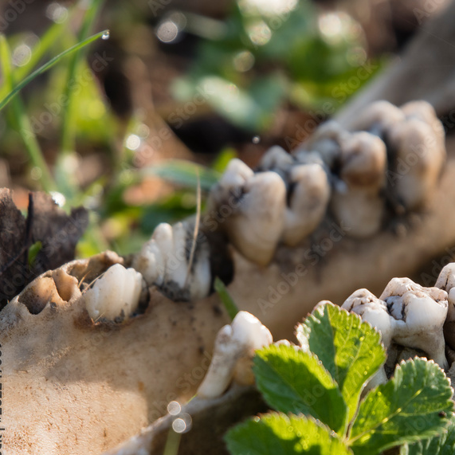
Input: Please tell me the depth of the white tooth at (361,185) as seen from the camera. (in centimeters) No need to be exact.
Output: 23 cm.
